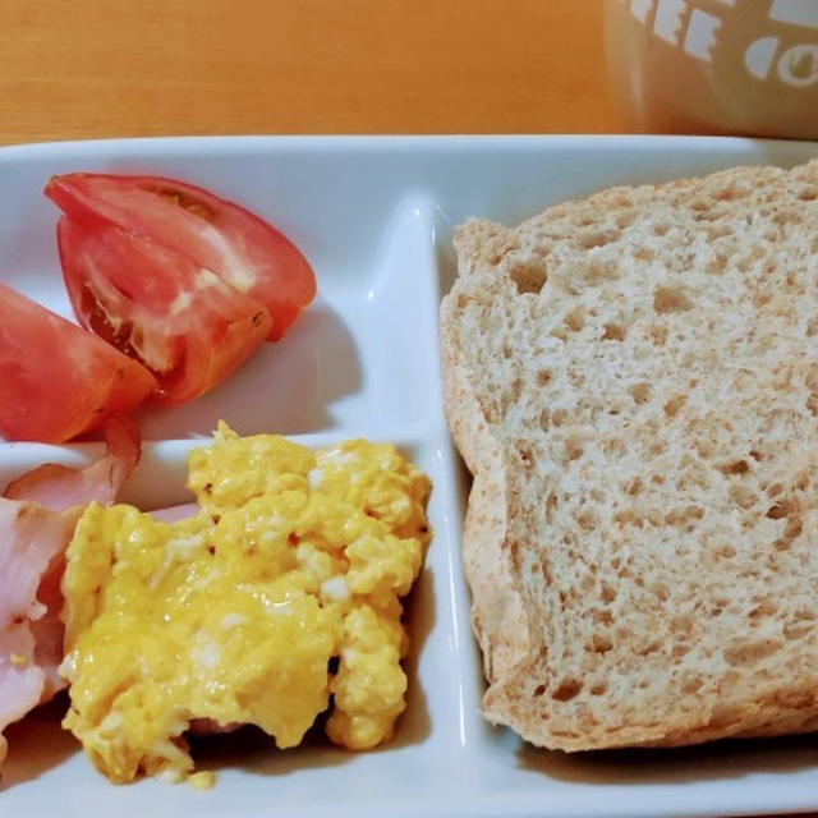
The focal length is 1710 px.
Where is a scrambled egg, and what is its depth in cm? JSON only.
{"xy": [246, 603], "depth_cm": 32.2}
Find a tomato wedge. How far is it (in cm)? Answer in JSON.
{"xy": [198, 234], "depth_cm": 39.0}
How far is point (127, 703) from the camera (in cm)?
31.5
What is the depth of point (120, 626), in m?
0.324
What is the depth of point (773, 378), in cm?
35.2
